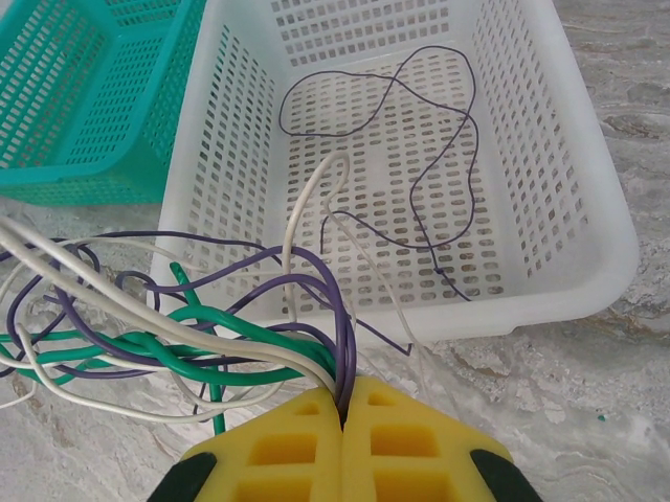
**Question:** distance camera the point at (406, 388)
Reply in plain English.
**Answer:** 11.2 inches.

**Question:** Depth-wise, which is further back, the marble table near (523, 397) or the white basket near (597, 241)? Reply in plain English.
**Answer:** The farther one is the marble table.

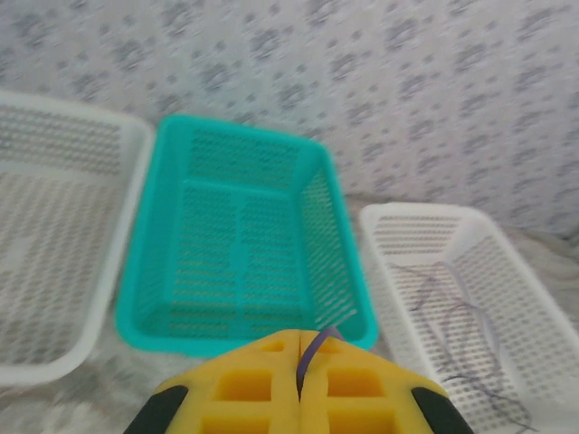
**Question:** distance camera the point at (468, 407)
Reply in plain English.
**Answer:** 18.4 inches.

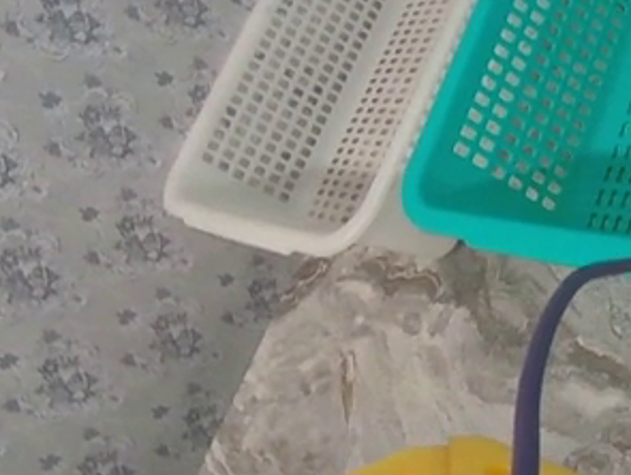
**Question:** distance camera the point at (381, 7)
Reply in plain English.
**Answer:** 28.5 inches.

